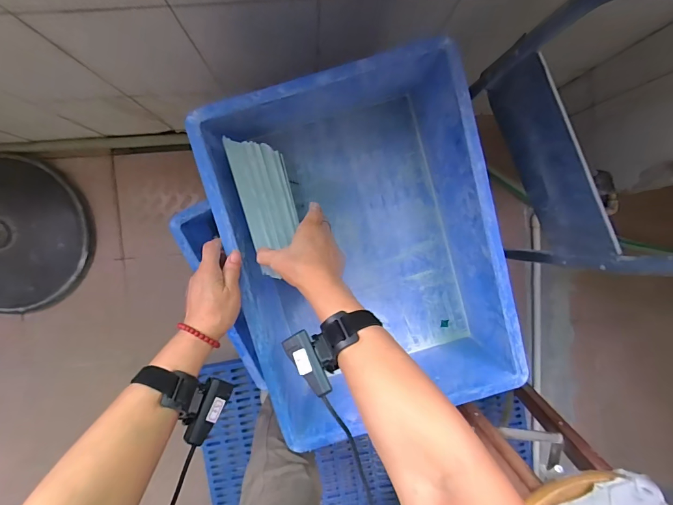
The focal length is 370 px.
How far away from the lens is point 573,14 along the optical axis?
0.419 metres

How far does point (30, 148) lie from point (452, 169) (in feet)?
3.707

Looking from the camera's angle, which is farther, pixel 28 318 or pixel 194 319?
pixel 28 318

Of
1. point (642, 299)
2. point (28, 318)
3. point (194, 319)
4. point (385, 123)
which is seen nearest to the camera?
point (194, 319)

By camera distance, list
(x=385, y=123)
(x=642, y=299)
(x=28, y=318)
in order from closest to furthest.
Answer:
(x=385, y=123) → (x=28, y=318) → (x=642, y=299)

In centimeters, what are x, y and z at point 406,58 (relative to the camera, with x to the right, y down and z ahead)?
(8.7, -24.2, 45.7)

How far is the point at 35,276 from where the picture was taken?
3.518 ft

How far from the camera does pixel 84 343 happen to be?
1115 millimetres

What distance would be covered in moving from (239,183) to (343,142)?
8.68 inches

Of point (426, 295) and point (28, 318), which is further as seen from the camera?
point (28, 318)

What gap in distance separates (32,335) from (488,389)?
1.289 meters

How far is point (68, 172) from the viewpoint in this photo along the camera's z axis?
1.066 metres

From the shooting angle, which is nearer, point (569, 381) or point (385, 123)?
point (385, 123)

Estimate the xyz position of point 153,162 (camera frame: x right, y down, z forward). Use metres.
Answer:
(-0.536, -0.264, 1.078)

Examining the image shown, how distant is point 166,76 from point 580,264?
31.48 inches

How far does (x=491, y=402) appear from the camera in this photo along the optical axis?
116.1cm

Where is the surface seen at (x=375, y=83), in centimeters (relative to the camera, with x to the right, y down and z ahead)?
(5.3, -22.8, 49.5)

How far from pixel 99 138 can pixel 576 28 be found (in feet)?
4.119

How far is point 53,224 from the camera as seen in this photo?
1.070m

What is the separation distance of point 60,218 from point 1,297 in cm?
28.3

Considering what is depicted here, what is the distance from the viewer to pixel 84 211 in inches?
42.26

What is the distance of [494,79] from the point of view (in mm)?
579

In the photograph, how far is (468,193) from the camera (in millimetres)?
506
